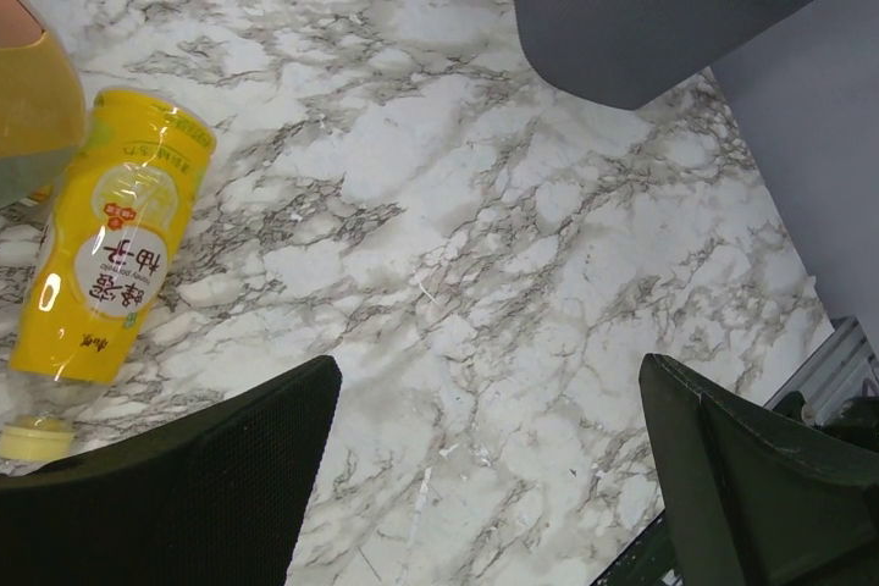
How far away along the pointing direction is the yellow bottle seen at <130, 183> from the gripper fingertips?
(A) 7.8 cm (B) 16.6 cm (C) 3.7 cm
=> B
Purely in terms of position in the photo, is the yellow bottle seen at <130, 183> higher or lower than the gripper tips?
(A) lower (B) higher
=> B
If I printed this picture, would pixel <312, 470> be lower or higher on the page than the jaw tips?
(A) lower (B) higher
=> A
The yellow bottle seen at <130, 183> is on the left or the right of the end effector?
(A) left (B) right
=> A
